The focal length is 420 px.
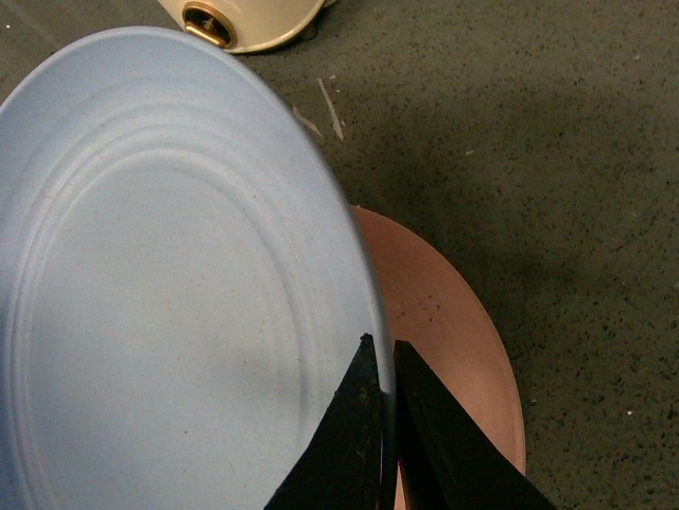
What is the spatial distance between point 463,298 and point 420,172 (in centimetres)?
9.3

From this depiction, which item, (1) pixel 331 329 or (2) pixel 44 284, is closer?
(1) pixel 331 329

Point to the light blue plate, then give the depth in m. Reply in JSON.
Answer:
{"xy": [159, 286], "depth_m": 0.146}

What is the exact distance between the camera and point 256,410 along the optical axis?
12.6 cm

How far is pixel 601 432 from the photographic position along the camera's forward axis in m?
0.17

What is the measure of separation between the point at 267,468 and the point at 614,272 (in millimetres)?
170

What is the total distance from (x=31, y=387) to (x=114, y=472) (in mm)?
58

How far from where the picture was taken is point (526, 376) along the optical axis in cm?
19.1

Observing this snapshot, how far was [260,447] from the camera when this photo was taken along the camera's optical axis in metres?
0.12

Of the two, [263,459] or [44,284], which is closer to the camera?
[263,459]

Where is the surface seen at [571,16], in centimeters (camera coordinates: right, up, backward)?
(13.0, 13.7, -23.4)

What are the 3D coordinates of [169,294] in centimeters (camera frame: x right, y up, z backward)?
(-5.8, -1.2, -14.3)

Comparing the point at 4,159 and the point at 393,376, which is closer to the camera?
the point at 393,376

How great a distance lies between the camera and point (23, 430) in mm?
172

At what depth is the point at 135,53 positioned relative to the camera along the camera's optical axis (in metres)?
0.14

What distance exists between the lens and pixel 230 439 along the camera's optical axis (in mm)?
129

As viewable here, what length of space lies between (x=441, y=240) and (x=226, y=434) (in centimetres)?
14.4

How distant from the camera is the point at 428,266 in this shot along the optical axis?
181 mm
